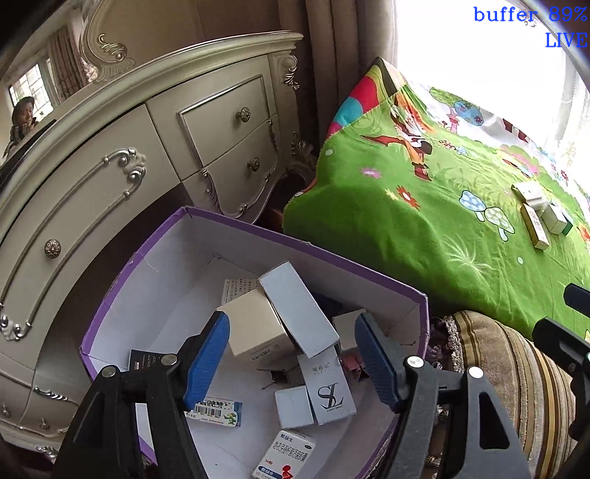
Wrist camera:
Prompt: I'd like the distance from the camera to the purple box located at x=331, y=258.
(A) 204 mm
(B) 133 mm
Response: A

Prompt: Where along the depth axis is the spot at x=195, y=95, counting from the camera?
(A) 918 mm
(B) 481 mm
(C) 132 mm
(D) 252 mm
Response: D

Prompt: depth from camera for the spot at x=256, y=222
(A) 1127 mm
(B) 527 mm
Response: B

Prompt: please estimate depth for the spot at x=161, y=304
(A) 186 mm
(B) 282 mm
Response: B

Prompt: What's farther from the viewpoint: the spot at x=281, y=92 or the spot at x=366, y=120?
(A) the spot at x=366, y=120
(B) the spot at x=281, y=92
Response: B

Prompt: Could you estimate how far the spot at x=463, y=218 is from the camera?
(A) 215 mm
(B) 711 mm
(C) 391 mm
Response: A

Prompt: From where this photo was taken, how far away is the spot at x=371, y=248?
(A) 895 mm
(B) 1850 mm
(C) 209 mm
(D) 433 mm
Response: C

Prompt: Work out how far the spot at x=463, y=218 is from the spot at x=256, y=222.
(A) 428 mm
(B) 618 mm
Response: A

